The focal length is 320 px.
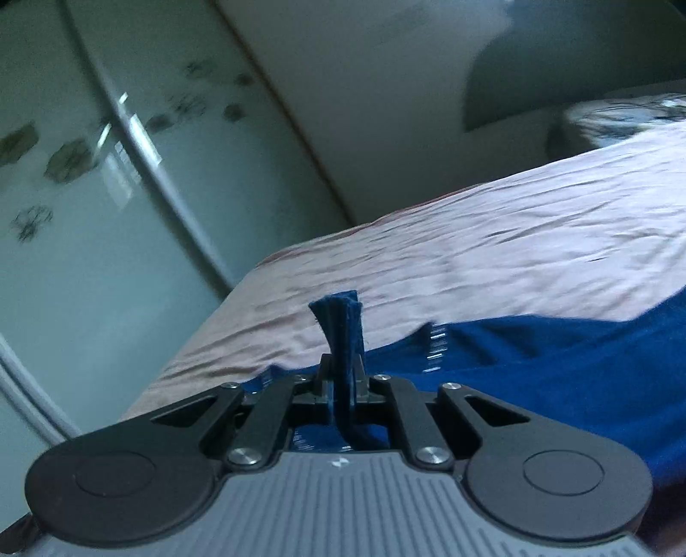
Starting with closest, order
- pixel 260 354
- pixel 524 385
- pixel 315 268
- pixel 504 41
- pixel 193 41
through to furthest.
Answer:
pixel 524 385, pixel 260 354, pixel 315 268, pixel 504 41, pixel 193 41

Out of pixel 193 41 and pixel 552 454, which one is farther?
pixel 193 41

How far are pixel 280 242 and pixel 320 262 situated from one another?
747mm

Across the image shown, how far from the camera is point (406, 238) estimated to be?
519mm

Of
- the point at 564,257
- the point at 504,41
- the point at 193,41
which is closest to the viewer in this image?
the point at 564,257

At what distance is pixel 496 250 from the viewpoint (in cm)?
35.2

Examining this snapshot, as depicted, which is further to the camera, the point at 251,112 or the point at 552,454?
the point at 251,112

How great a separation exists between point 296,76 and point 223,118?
459 mm

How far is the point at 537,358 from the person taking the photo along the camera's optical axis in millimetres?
199

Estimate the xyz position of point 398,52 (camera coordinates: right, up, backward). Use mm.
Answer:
(242, 1023, -1085)

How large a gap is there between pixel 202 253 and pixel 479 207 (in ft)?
2.973

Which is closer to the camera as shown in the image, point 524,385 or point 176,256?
point 524,385

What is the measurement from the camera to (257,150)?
51.10 inches

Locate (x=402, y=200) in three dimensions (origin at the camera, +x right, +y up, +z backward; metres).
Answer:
(0.303, 0.444, -1.539)

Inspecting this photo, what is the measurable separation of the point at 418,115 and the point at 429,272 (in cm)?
115.3

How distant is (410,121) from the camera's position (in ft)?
4.180

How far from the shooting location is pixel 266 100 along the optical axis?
4.506 feet

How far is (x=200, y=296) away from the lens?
100.4 centimetres

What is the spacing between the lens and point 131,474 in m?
0.043

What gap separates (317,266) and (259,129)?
41.19 inches

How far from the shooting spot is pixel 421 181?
4.704 feet

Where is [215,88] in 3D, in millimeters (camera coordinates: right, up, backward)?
(-563, 890, -1129)

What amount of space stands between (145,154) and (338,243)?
30.12 inches
